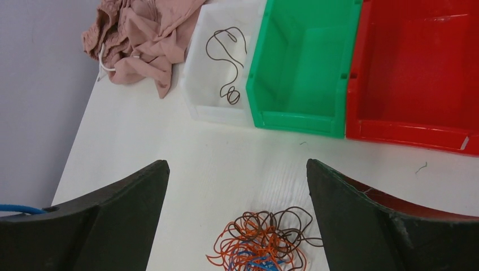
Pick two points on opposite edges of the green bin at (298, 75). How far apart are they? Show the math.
True size: about 11.7 cm
Edge pixels: (254, 56), (349, 69)
Size in the image = sqrt((349 - 254)^2 + (69 - 56)^2) = 96 px
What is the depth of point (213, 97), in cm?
42.7
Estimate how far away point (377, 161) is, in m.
0.29
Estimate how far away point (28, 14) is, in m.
0.56
